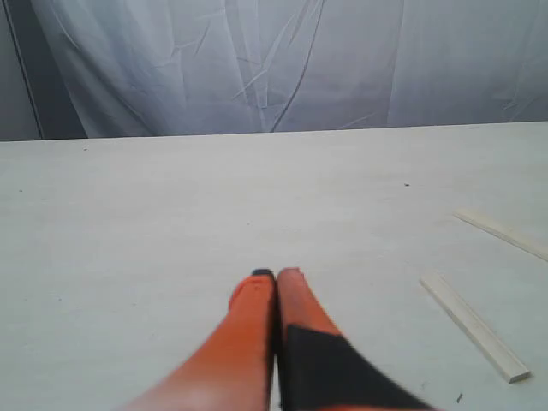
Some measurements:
1. Not the pixel distance, the real one: how far is point <392, 376> from point <276, 114>, in inches? Return JSON.
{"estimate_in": 24.1}
2. So how far is point <191, 139> from point <541, 49>, in inches? Return JSON.
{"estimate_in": 26.9}
3. Could you check if point <139, 177> is closer to the camera than 10 inches? Return JSON.
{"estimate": false}
4. hey which is further back, point <374, 165> or point <168, 366>
Return JSON.
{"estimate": "point <374, 165>"}
5. Estimate the distance from the camera to point <276, 114>. I need it in inches. Return JSON.
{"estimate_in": 33.1}
6. Distance from point <374, 165> to point <139, 177>, in inches? Return JSON.
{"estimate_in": 12.7}
7. Could you check if point <392, 376> is closer to the camera than 6 inches? Return JSON.
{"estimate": false}
